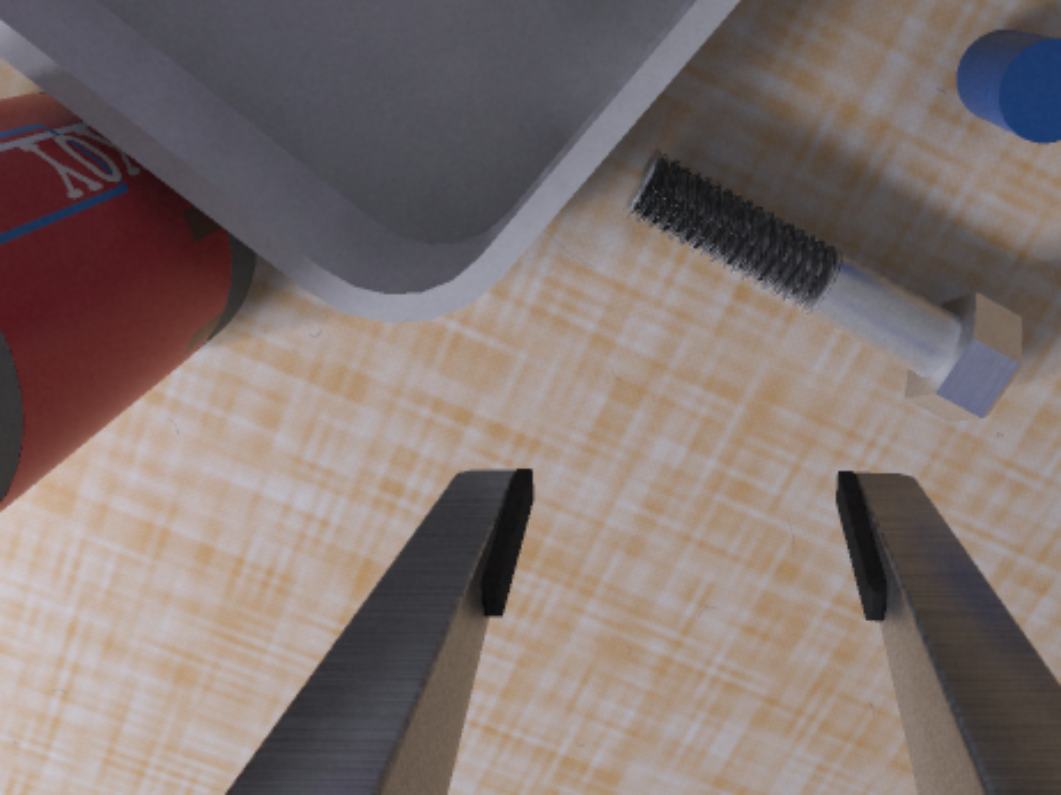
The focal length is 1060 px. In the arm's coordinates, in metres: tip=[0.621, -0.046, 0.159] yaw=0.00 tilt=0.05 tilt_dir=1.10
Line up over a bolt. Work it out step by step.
Bolt: pixel (843, 292)
Spot straight below the gripper: (675, 240)
Error right in the image ≈ 0.036 m
Error up in the image ≈ -0.007 m
Image right, in the arm's axes = (cos(yaw), sin(yaw)) = (cos(0.00), sin(0.00)) = (1.000, 0.000)
Image up, in the arm's axes = (-sin(yaw), cos(yaw)) = (0.000, 1.000)
Move = error right · image right + error up · image up = 0.036 · (1.000, 0.000) + (-0.007) · (0.000, 1.000) = (0.036, -0.007) m
Target = tip + move = (0.621, -0.046) + (0.036, -0.007) = (0.657, -0.053) m
Distance to move = √(0.036² + (-0.007)²) = 0.037 m
Lined up before the move (within 0.02 m)? 0.037 ≥ 0.02, so no
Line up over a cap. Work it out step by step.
Cap: pixel (1029, 83)
Spot straight below the gripper: (675, 240)
Error right in the image ≈ 0.066 m
Error up in the image ≈ 0.038 m
Image right, in the arm's axes = (cos(yaw), sin(yaw)) = (cos(0.00), sin(0.00)) = (1.000, 0.000)
Image up, in the arm's axes = (-sin(yaw), cos(yaw)) = (0.000, 1.000)
Move = error right · image right + error up · image up = 0.066 · (1.000, 0.000) + 0.038 · (0.000, 1.000) = (0.066, 0.038) m
Target = tip + move = (0.621, -0.046) + (0.066, 0.038) = (0.687, -0.008) m
Distance to move = √(0.066² + 0.038²) = 0.076 m
Lined up before the move (within 0.02 m)? 0.076 ≥ 0.02, so no
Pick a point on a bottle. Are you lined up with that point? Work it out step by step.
Bottle: pixel (3, 315)
Spot straight below the gripper: (675, 240)
Error right in the image ≈ -0.096 m
Error up in the image ≈ 0.012 m, ignoring height (the point only appears below the landing spot because of the viewpoint)
Image right, in the arm's axes = (cos(yaw), sin(yaw)) = (cos(0.00), sin(0.00)) = (1.000, 0.000)
Image up, in the arm's axes = (-sin(yaw), cos(yaw)) = (0.000, 1.000)
Move = error right · image right + error up · image up = -0.096 · (1.000, 0.000) + 0.012 · (0.000, 1.000) = (-0.096, 0.012) m
Target = tip + move = (0.621, -0.046) + (-0.096, 0.012) = (0.525, -0.034) m
Distance to move = √((-0.096)² + 0.012²) = 0.097 m
Lined up (within 0.02 m)? 0.097 ≥ 0.02, so no
